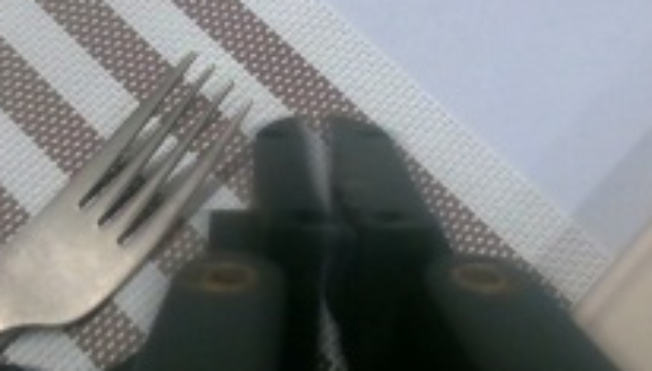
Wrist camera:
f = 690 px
The camera's distance to the surface at (169, 23) is greater than its distance to the surface at (235, 252) by 7.2 centimetres.
The camera's distance to the surface at (150, 20) is greater than its distance to the surface at (422, 293) by 7.7 centimetres.
The camera's distance to the surface at (545, 49) is greater than its distance to the surface at (17, 198) by 2.7 centimetres.
The 3D distance between the surface at (150, 20) and the surface at (235, 252) comes to 9.0 centimetres.
